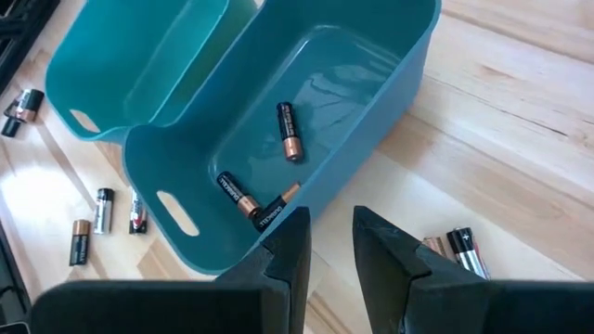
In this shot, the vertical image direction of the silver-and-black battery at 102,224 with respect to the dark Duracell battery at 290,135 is down.
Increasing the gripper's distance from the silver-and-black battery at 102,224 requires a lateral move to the right.
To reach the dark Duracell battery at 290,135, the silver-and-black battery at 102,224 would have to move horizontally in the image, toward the right.
